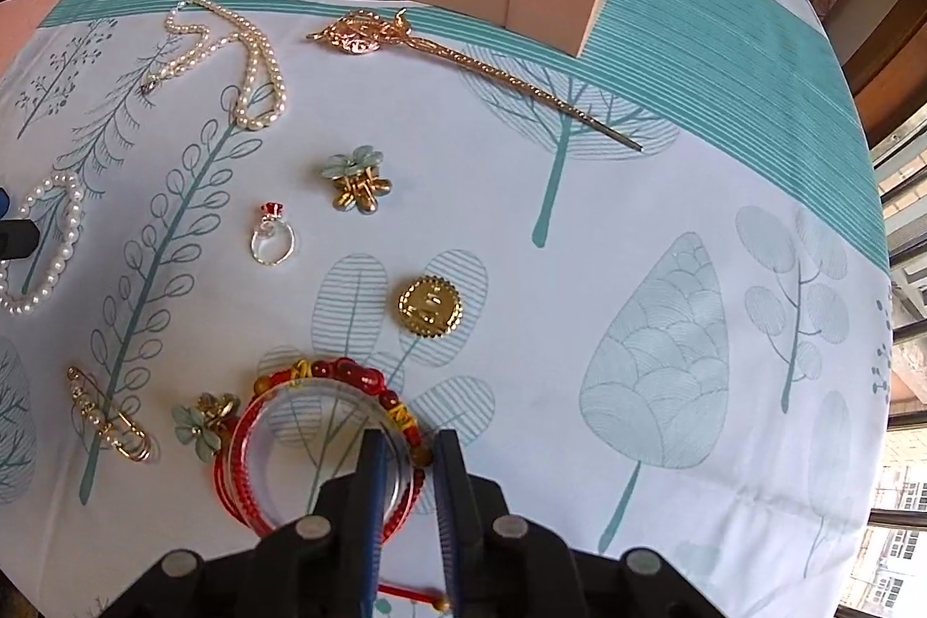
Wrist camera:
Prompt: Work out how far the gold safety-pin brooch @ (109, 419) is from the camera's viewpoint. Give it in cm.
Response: 13.8

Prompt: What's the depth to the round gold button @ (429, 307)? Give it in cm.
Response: 13.4

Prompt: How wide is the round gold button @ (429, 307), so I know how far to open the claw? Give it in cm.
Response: 1.9

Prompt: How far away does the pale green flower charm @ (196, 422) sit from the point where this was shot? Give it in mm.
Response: 136

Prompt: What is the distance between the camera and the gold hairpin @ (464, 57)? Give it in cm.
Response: 15.3

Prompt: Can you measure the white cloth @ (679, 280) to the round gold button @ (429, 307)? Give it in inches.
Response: 3.6

